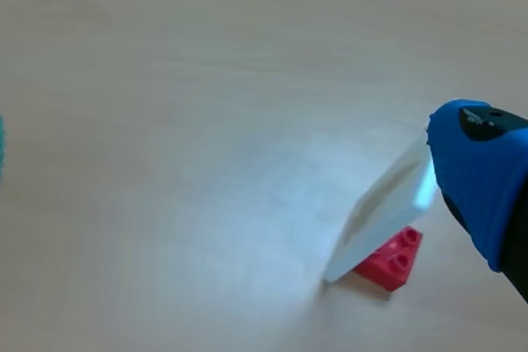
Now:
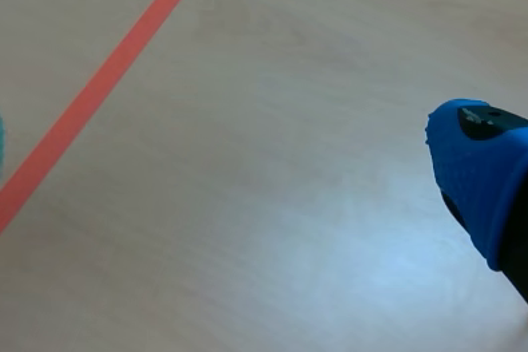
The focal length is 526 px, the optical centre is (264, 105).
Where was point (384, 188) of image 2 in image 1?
[144, 159]
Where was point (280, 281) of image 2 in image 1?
[0, 299]
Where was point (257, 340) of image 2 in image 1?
out of view
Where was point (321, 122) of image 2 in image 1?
[67, 92]
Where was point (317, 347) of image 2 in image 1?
out of view
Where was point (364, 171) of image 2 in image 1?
[119, 144]
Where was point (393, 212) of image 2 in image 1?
[155, 186]
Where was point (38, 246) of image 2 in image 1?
out of view
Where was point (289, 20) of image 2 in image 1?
out of view
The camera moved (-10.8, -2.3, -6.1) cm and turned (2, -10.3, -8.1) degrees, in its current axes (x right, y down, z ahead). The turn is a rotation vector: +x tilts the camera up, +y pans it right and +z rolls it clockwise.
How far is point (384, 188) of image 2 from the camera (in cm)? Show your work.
In image 1: (144, 159)
Lens distortion: small
With the camera's turn undone = (144, 159) rotated by (-2, 10.3, 8.1) degrees = (233, 165)
Disparity in x = 233 - 384 = -151 px
Pixels from centre = 233 - 264 = -31 px
Depth = (focal length × move right - pixels from centre × move ahead) / disparity = (526 × (-10.8) - (-31) × (-6.1)) / (-151) = (-5680.8 - 189.1) / (-151) = -5869.9 / (-151) = 38.9 cm
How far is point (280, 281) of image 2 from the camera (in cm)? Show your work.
In image 1: (0, 299)
Lens distortion: small
With the camera's turn undone = (0, 299) rotated by (-2, 10.3, 8.1) degrees = (83, 274)
Disparity in x = 83 - 280 = -197 px
Pixels from centre = 83 - 264 = -181 px
Depth = (focal length × move right - pixels from centre × move ahead) / disparity = (526 × (-10.8) - (-181) × (-6.1)) / (-197) = (-5680.8 - 1104.1) / (-197) = -6784.9 / (-197) = 34.4 cm
